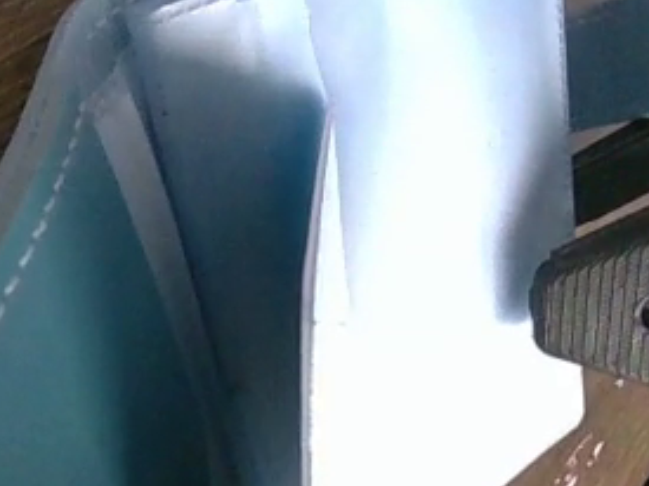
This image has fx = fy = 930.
In camera coordinates, point (470,1) has a depth of 125 mm.
The nearer to the camera, of point (17,97) and point (643,17), is point (17,97).
In the depth comparison of point (307,50) and point (338,381), the closer one is point (307,50).
The scene depth at point (444,102) is 126 mm.
The distance from the camera to point (168,298) comes out to 106 mm.
